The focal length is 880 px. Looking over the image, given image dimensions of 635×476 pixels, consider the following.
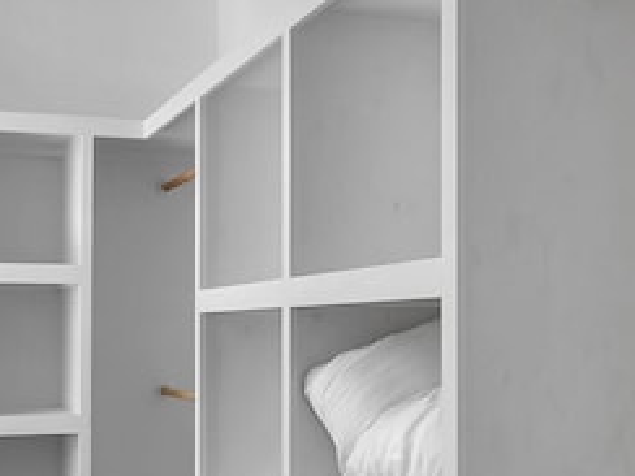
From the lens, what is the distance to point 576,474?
137 cm

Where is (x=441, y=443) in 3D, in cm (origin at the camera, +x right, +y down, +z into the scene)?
(18, 32, 140)

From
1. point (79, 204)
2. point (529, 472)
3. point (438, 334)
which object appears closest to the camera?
point (529, 472)

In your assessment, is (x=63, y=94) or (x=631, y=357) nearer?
(x=631, y=357)

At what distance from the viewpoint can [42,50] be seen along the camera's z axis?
300 cm

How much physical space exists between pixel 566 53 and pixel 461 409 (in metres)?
0.54

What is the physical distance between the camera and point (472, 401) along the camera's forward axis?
4.27 feet

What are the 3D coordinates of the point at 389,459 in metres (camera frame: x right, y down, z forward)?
(0.12, 0.37, 1.51)

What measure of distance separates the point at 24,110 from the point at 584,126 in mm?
2079

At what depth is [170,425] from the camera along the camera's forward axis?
3.03 meters

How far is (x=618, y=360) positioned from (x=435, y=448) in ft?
0.96

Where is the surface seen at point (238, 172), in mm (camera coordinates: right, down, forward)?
(-205, -161, 2244)

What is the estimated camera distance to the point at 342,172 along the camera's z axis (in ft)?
5.91

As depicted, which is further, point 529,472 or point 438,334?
point 438,334

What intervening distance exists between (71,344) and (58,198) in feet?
1.71

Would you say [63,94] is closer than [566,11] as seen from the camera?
No

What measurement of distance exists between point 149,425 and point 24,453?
18.0 inches

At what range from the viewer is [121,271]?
2977mm

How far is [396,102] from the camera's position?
1.85 meters

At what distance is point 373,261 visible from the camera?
1825 mm

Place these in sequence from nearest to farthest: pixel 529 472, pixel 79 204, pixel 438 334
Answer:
pixel 529 472 < pixel 438 334 < pixel 79 204

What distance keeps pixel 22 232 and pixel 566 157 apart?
1929 mm

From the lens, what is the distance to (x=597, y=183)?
1.43m
